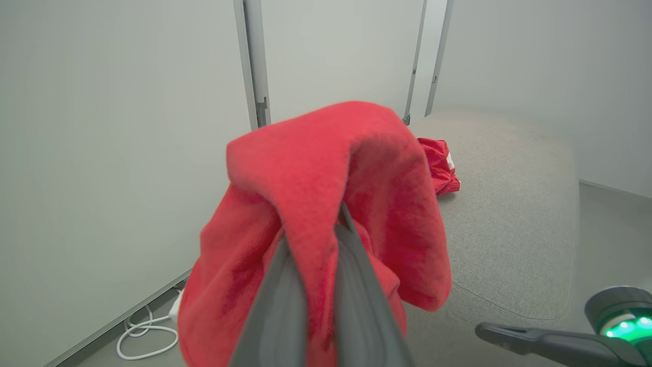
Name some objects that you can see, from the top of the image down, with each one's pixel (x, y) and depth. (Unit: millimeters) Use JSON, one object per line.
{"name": "gray upholstered ottoman", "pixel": [511, 225], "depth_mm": 447}
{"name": "white cable", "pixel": [132, 330], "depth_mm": 625}

